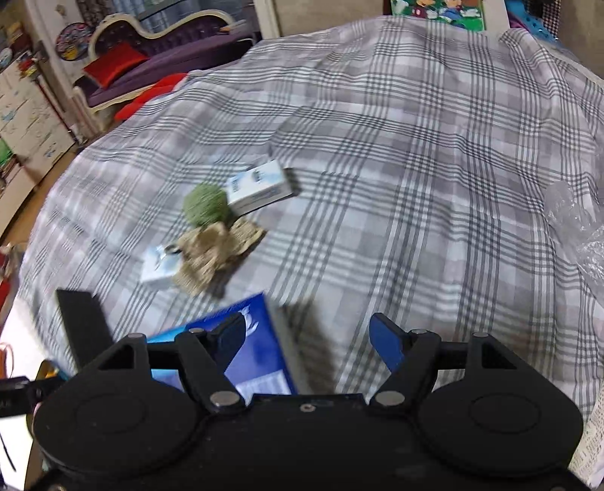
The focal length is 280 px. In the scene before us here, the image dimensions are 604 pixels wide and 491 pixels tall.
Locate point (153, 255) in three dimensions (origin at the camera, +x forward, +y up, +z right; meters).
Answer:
(0.299, -0.009, -0.185)

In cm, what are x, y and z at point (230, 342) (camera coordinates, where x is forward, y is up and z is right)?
(10.9, -3.9, -3.3)

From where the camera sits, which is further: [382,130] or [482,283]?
[382,130]

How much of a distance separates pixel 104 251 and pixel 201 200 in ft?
0.779

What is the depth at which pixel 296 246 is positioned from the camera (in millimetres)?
296

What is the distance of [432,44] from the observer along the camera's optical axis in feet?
1.335

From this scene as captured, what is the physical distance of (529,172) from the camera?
0.347 m

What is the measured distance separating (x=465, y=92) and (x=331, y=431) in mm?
511

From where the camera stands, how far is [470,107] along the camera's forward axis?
0.375m

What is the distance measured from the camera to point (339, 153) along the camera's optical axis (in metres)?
0.370

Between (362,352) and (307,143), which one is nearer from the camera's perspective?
(362,352)

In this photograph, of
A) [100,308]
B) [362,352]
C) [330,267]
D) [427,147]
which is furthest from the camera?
[427,147]

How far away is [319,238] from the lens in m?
0.294

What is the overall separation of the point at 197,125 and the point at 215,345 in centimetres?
49.7

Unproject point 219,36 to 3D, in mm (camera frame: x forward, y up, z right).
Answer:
(1221, 1212, -519)

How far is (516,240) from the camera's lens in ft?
0.879

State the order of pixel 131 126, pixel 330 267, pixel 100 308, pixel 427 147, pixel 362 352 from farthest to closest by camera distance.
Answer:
pixel 131 126, pixel 427 147, pixel 100 308, pixel 330 267, pixel 362 352

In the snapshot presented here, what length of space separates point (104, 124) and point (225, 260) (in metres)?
2.372

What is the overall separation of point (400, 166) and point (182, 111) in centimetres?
43.2

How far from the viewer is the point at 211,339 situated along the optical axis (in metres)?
0.096

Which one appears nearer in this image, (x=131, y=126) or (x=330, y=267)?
(x=330, y=267)

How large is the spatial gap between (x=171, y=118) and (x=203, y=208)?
32.1cm

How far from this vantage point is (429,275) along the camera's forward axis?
25.6 centimetres
